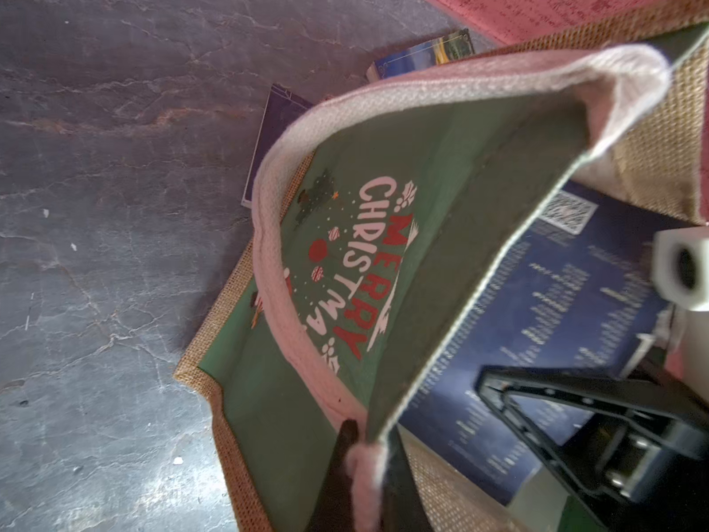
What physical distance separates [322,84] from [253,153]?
0.401 feet

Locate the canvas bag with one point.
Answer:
(442, 193)

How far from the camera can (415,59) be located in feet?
1.33

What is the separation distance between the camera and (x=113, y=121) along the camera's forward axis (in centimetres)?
26.0

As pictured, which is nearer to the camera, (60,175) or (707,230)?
(707,230)

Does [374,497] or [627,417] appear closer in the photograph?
[374,497]

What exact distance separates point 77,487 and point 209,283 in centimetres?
16.3

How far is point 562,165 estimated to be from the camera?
62mm

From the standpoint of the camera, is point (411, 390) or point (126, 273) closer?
point (411, 390)

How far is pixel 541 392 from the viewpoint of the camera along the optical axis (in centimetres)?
13.6

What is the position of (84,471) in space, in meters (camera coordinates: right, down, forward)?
(-0.200, 0.143, 0.231)

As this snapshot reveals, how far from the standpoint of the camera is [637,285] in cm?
13.4

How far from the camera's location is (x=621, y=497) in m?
0.13

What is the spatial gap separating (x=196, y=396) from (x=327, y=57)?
1.213ft

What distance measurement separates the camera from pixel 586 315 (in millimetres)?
138

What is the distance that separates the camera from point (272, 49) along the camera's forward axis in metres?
0.33

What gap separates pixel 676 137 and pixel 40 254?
0.39m

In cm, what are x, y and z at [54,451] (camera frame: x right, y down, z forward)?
(-21.5, 12.5, 22.5)
